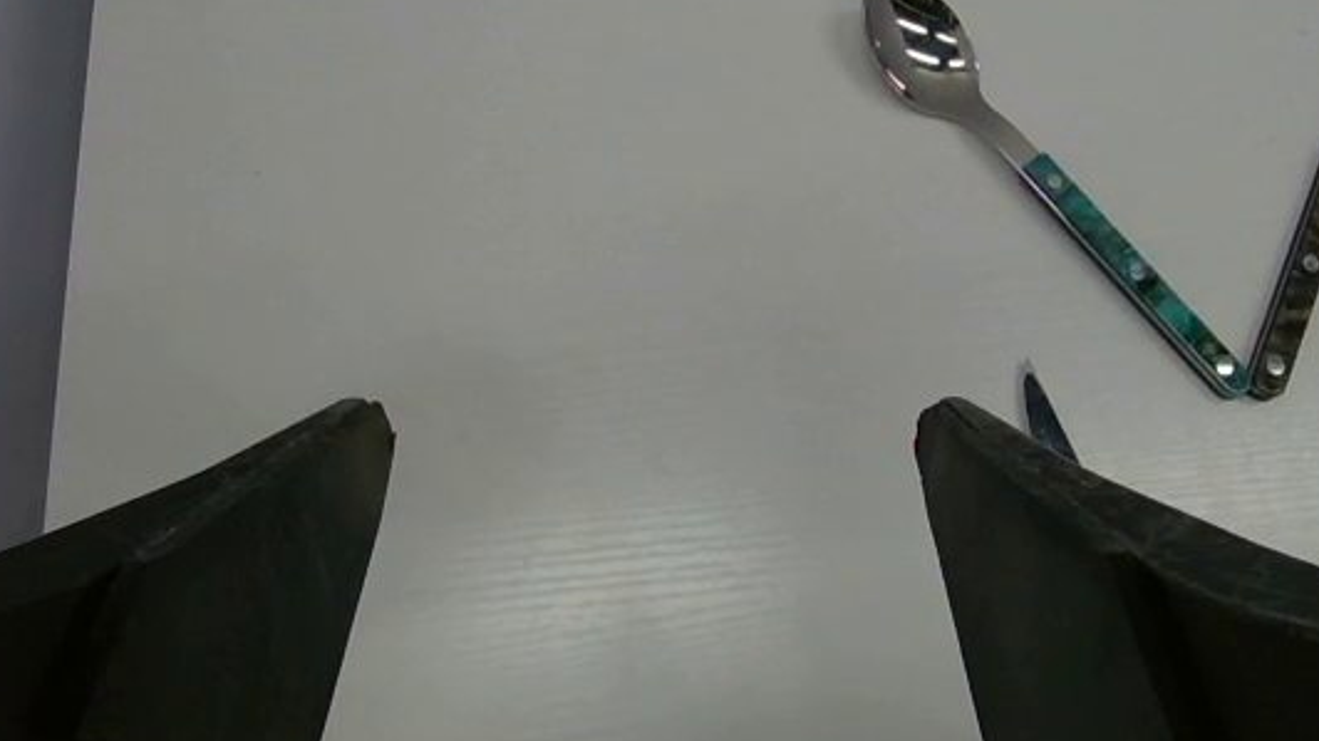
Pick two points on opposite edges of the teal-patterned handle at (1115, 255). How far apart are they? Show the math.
True size ≈ 11.5 cm
Edge pixels: (1029, 162), (1243, 394)
Apparent size = √((1243 - 1029)² + (394 - 162)²) = 316 px
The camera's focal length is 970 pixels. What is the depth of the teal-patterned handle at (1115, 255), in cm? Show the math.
Depth = focal length × true size / apparent size = 970 × 11.5 / 316 = 35.3 cm
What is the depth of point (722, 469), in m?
0.351
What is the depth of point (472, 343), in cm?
37.1
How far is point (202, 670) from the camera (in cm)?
9.4
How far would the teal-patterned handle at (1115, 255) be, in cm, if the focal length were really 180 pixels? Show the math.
Depth = focal length × true size / apparent size = 180 × 11.5 / 316 = 6.6 cm
